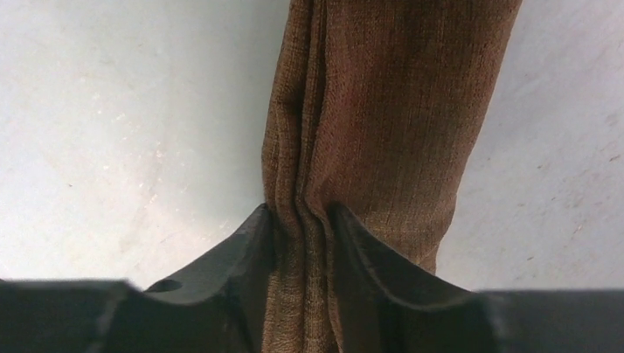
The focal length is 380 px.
closer one (the spot at 34,208, the spot at 408,263) ... the spot at 408,263
the spot at 491,76/the spot at 517,58 closer to camera ... the spot at 491,76
the spot at 168,9 camera range ... 12 centimetres
